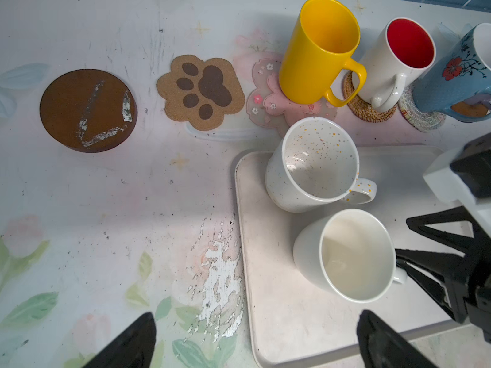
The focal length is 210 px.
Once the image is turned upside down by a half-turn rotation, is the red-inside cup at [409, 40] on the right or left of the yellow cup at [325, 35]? Left.
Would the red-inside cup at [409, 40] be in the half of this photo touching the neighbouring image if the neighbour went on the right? Yes.
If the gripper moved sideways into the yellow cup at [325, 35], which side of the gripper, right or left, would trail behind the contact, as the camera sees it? Left.
